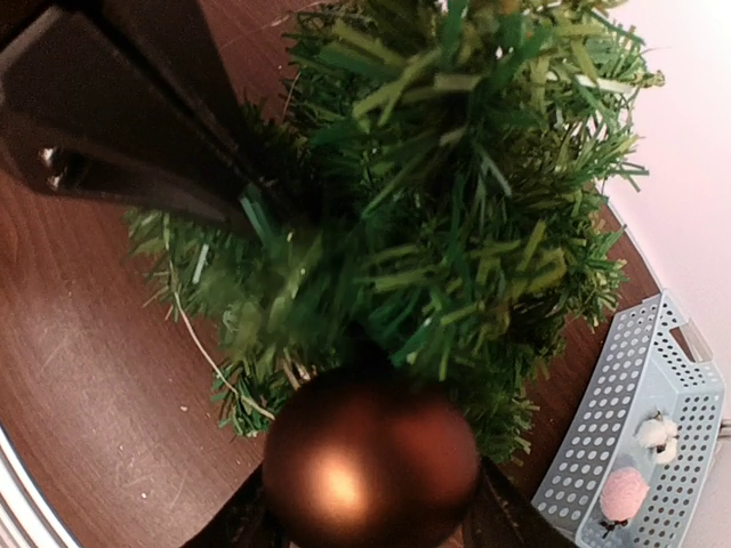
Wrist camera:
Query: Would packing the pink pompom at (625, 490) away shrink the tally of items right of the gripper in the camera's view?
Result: yes
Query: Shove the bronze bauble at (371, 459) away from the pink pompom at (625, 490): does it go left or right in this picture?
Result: left
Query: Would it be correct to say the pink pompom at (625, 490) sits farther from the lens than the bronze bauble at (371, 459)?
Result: yes
